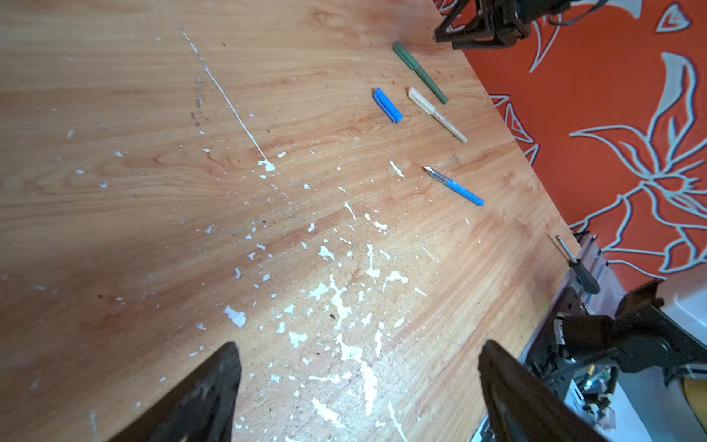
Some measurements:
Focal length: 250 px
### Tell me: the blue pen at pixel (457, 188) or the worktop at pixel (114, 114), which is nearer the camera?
worktop

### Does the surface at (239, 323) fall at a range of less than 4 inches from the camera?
No.

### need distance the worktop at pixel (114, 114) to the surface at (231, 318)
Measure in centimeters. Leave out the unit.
19.5

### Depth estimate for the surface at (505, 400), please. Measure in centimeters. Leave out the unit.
7.8

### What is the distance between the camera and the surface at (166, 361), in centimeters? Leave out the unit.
18.1

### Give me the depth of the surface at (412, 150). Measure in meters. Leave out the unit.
0.385

